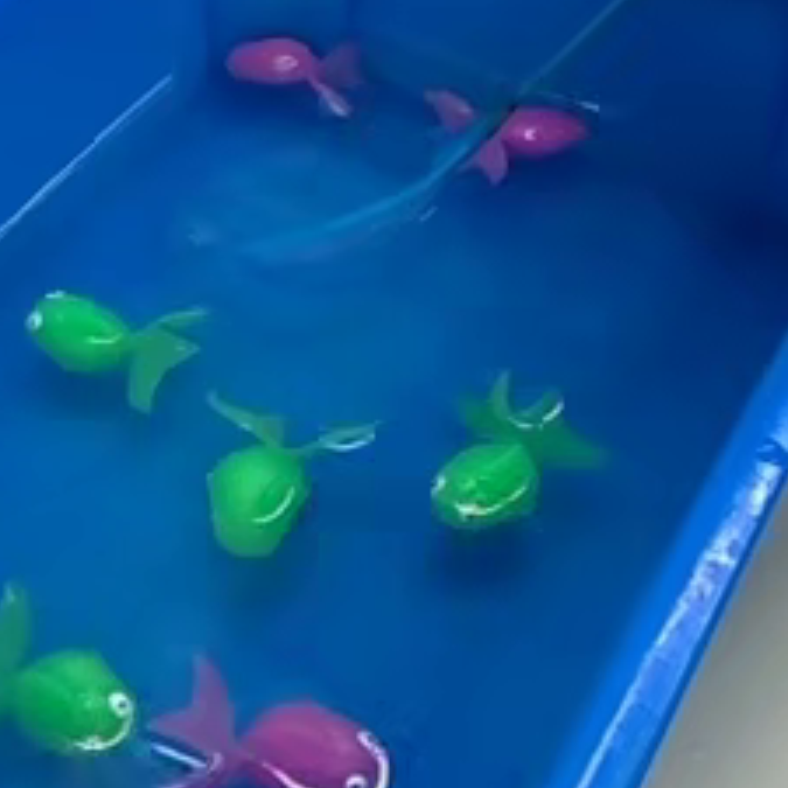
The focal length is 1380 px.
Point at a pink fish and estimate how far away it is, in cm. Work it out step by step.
Position in the image: (274, 57)
Edge pixels: (227, 66), (363, 83)
Span in the image = √((363 − 227)² + (83 − 66)²) = 137 px
Actual span ≈ 3.5 cm
Distance from the camera = focal length × actual span ÷ span in the image = 1380 × 3.5 ÷ 137 = 35.3 cm
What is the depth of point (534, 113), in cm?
33.0
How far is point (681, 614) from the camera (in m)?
0.17
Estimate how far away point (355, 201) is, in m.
0.33
